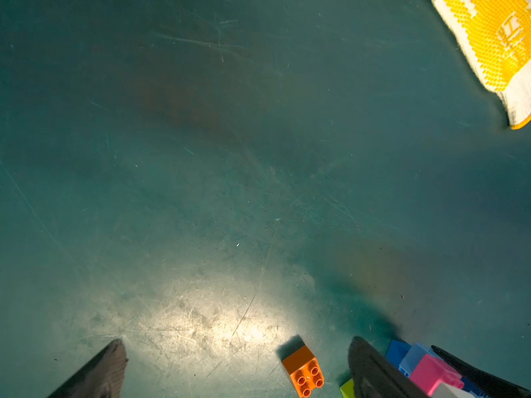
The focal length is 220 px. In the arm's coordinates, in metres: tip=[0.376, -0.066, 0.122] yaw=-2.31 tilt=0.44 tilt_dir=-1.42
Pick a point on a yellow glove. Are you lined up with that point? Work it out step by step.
Yellow glove: at (498, 29)
Where the gripper would land: (203, 253)
Error right in the picture ≈ 0.318 m
Error up in the picture ≈ 0.208 m
Picture right, in the arm's axes = (cos(yaw), sin(yaw)) = (cos(-2.31), sin(-2.31)) = (-0.674, -0.739)
Picture up, in the arm's axes = (-sin(yaw), cos(yaw)) = (0.739, -0.674)
Move = error right × picture right + error up × picture up = 0.318 × (-0.674, -0.739) + 0.208 × (0.739, -0.674) = (-0.061, -0.375) m
Goal = tip + move = (0.376, -0.066) + (-0.061, -0.375) = (0.315, -0.441) m
Length of the move = √((-0.061)² + (-0.375)²) = 0.380 m
Lined up (within 0.02 m)? 0.380 ≥ 0.02, so no
